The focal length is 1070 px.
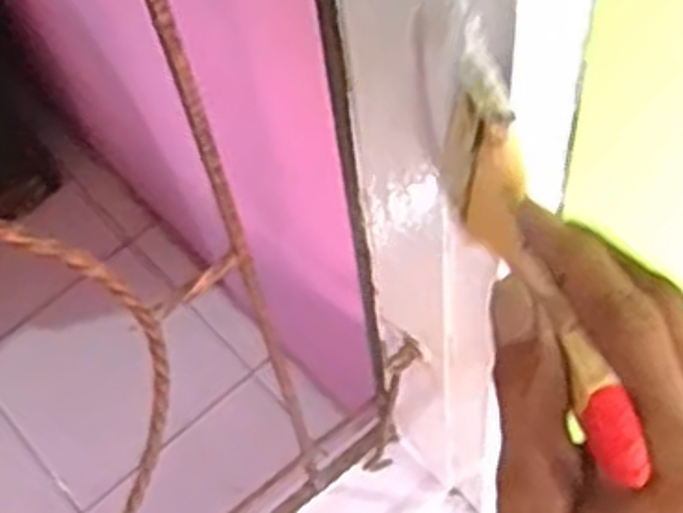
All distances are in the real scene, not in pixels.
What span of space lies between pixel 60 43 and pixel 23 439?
1.929 feet

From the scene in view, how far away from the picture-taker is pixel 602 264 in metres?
0.308

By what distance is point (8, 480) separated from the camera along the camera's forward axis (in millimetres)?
1546

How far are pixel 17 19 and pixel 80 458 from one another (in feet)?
2.085

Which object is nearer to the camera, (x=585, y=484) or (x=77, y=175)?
(x=585, y=484)

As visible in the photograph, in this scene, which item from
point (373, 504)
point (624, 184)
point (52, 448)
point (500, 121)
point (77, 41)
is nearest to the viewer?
point (500, 121)

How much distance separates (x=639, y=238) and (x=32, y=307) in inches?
41.62

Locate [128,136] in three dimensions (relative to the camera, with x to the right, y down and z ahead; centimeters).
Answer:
(-27.7, -15.6, 140.4)

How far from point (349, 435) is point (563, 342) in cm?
73.7

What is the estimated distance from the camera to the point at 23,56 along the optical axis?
1.317 m

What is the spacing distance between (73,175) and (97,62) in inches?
6.51

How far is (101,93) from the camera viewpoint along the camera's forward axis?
1.365 metres

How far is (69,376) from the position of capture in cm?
158.0

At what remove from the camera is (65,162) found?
142.0 centimetres

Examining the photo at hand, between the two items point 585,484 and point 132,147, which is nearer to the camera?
point 585,484

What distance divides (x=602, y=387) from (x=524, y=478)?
0.117ft

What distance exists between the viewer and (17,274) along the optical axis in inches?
62.63

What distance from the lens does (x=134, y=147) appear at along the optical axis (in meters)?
1.410

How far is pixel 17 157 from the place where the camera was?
137.1 cm

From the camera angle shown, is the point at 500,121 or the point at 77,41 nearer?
the point at 500,121

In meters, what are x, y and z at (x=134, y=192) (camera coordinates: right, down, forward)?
(-0.279, -0.086, 1.452)

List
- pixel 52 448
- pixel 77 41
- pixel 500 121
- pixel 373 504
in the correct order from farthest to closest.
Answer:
pixel 52 448 → pixel 77 41 → pixel 373 504 → pixel 500 121

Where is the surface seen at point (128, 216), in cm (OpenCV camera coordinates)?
(-29.0, -5.4, 147.1)
